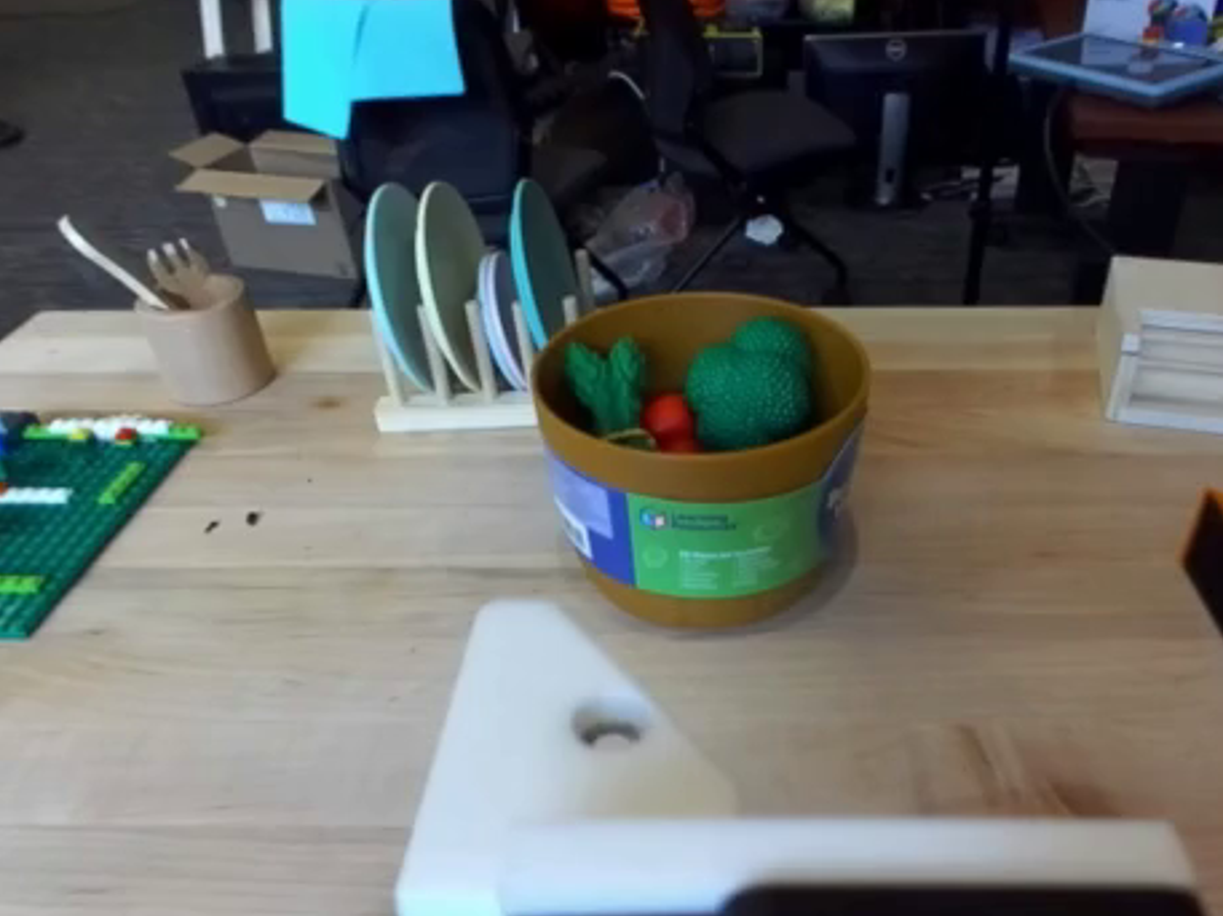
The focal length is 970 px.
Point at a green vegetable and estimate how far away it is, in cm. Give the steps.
Position in the image: (753, 387)
Edge pixels: (683, 386), (811, 379)
Size in pixels = sqrt((811 - 683)**2 + (386 - 379)**2) = 128 px
Real size ~ 5.5 cm
Distance = focal length * real size / size in pixels = 970 * 5.5 / 128 = 41.7 cm
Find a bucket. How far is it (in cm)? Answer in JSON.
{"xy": [691, 537], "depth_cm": 37.2}
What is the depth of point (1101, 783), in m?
0.350
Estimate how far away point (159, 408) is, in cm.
57.3
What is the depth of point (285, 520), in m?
0.485
